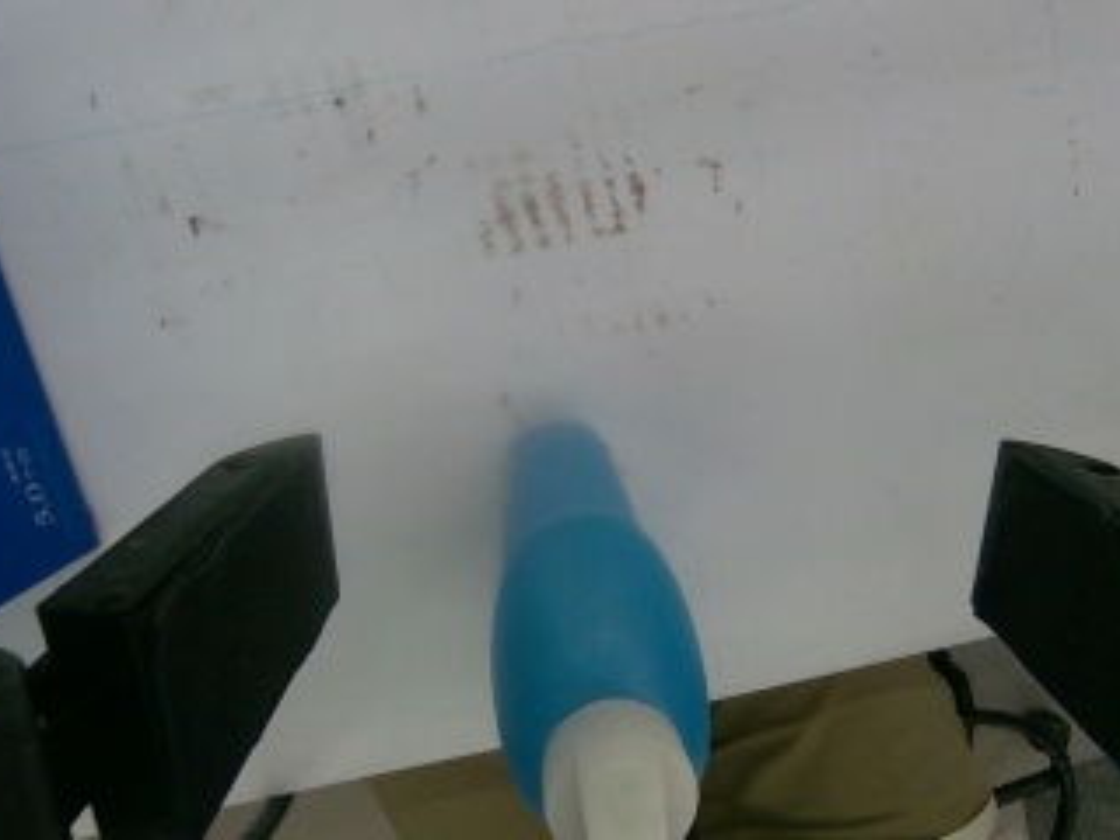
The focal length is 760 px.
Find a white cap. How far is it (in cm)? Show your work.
Pixel: (621, 796)
Endpoints: (544, 770), (691, 770)
Span in the image = 691 − 544 = 147 px
Physical span ≈ 3.1 cm
Depth = focal length × physical span ÷ span in the image = 760 × 3.1 ÷ 147 = 16.0 cm
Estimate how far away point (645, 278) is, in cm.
32.6
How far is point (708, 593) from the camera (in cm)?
35.6
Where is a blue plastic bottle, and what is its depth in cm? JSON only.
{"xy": [600, 680], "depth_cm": 17.2}
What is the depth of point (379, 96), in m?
0.303
